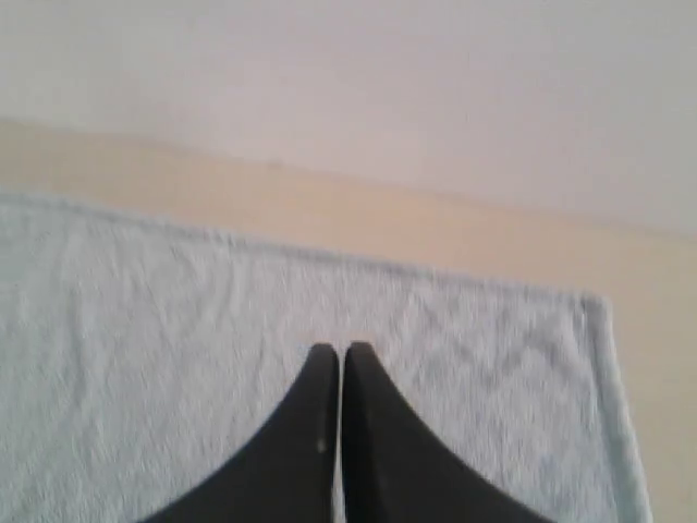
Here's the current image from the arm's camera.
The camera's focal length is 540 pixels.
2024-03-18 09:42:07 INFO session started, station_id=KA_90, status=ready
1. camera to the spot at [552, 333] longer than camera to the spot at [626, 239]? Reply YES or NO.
NO.
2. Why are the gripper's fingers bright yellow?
They aren't yellow; they're black.
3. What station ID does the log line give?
The station ID in the log line is KA_90.
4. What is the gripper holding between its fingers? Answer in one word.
Nothing
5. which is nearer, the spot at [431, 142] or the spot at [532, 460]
The spot at [532, 460].
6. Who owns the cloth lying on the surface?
Can't tell from the photo.
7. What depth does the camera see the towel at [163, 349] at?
45.5 cm.
